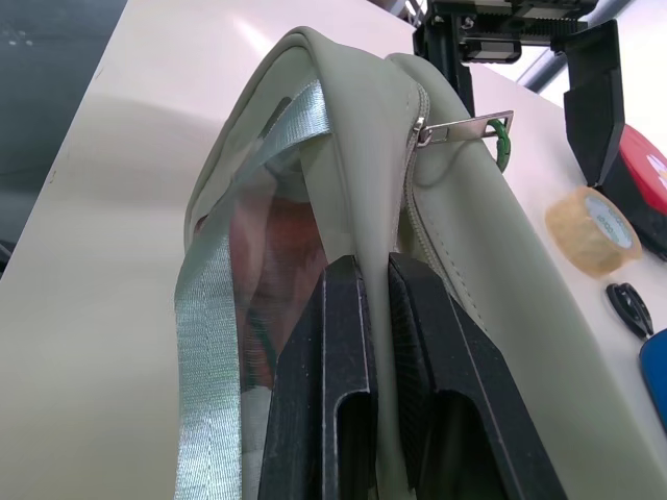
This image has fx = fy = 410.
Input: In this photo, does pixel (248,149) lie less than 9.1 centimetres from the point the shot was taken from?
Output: No
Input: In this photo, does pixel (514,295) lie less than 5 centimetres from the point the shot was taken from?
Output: No
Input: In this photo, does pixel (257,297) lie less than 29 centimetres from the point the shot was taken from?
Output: Yes
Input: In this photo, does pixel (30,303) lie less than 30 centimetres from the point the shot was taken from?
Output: Yes
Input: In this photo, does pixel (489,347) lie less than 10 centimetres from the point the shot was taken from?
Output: Yes
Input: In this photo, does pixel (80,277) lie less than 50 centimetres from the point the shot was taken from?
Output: Yes
